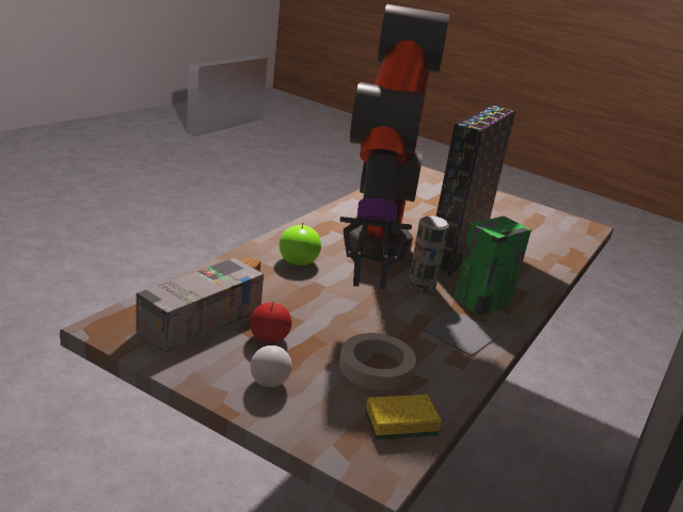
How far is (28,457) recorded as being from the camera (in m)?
1.671

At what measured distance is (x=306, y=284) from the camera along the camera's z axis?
1248 mm

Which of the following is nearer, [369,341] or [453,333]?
[369,341]

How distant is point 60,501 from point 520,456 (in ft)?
3.702

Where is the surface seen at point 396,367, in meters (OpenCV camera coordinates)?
(0.080, 0.161, 1.012)

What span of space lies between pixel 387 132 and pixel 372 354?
34.7 cm

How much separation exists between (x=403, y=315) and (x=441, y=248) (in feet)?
0.461

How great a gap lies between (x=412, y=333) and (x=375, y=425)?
0.266 meters

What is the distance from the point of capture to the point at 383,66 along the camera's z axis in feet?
3.778

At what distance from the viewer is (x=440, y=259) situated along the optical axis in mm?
1247

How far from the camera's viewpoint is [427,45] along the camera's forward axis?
1.149 m

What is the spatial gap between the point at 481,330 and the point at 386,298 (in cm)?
17.7

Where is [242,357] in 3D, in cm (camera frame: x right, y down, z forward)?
(-14.3, 14.8, 103.0)

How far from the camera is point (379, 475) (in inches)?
33.40

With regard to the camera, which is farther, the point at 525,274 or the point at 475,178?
the point at 525,274

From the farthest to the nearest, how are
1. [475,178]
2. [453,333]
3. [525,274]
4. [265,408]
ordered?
1. [525,274]
2. [475,178]
3. [453,333]
4. [265,408]

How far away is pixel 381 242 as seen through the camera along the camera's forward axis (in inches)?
53.51

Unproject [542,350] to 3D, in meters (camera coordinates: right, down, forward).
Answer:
(0.684, 0.321, 2.350)

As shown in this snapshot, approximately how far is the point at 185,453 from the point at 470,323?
2.913 ft

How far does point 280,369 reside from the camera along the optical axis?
37.29 inches

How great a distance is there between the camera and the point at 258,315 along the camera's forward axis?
41.17 inches

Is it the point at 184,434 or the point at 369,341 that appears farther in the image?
the point at 184,434

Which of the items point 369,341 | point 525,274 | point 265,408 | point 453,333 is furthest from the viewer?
point 525,274
